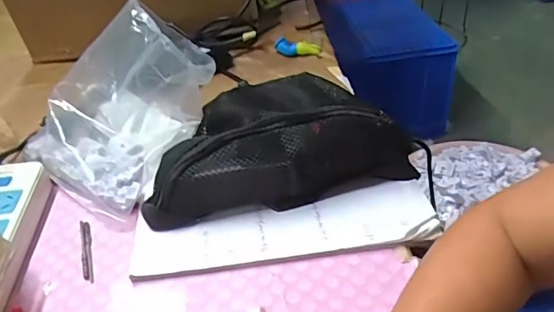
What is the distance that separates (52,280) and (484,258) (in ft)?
1.267

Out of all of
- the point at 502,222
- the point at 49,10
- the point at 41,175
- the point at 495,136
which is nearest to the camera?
the point at 502,222

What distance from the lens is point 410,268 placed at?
1.477 feet

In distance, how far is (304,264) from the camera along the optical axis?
45.8 cm

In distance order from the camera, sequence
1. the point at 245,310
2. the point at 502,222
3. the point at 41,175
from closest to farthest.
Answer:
the point at 502,222, the point at 245,310, the point at 41,175

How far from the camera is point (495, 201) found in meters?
0.359

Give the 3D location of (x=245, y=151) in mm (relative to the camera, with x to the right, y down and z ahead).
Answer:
(-31, -5, 492)

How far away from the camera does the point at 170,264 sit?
0.474 metres

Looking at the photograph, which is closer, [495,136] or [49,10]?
[49,10]

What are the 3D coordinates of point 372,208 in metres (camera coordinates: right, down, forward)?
(0.096, 0.053, 0.506)

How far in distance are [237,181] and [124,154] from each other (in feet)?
0.602

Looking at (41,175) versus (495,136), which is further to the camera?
(495,136)

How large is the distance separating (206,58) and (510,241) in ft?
1.424

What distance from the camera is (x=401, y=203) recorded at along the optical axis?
509 mm

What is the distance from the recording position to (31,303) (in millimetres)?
459

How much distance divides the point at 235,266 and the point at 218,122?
16.7 cm

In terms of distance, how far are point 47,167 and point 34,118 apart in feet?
0.717

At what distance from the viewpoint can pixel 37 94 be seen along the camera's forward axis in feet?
2.734

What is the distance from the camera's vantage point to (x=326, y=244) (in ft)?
1.547

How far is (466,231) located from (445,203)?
54.6 cm

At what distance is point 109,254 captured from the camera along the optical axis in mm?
496

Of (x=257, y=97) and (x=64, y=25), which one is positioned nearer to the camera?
(x=257, y=97)

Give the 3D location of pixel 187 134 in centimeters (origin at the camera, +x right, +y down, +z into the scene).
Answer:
(-10.2, -2.5, 57.2)
